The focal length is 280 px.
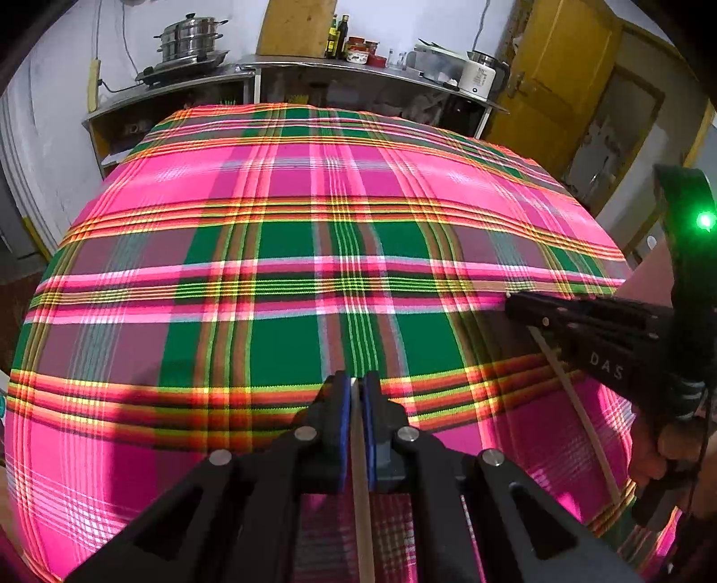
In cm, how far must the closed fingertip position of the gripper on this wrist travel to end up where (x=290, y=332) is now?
3.9

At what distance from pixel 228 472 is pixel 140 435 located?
7.2 centimetres

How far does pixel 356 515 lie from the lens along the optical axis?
0.09m

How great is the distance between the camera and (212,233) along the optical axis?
0.532ft

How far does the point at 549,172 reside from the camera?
1.38 metres

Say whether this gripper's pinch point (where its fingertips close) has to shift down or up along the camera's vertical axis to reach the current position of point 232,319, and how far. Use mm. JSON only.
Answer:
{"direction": "up", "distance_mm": 29}

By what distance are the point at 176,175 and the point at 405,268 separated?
22.2cm

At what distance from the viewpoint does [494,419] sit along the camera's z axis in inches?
5.02

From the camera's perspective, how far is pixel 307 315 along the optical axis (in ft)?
0.47

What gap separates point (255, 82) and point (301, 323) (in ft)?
3.39

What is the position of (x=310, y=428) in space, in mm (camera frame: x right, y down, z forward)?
(-14, 39, 83)

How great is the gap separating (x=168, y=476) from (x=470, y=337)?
17.5cm

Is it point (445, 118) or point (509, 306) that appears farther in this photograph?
point (445, 118)

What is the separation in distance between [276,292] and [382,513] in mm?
123

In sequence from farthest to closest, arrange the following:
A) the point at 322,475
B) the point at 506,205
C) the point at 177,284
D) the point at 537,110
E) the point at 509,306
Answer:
1. the point at 537,110
2. the point at 506,205
3. the point at 509,306
4. the point at 177,284
5. the point at 322,475

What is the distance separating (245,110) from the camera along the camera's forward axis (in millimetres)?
319

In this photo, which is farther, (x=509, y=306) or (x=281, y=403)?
(x=509, y=306)

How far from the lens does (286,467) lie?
65 millimetres

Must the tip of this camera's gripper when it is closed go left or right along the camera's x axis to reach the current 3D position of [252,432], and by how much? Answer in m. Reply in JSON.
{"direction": "left", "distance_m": 0.044}

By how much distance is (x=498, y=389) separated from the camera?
13.7cm

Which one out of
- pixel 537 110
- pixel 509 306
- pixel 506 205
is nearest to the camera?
pixel 509 306

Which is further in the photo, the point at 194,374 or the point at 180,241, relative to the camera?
the point at 180,241

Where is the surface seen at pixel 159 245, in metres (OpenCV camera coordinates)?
(-0.132, -0.043, 0.150)

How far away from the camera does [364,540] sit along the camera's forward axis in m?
0.09

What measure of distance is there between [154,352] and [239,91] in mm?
1075

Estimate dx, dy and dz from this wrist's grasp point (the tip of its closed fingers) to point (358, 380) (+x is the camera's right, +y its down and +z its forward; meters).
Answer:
(0.002, -0.002, -0.007)

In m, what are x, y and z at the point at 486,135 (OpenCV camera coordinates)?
(0.697, -0.905, 1.117)
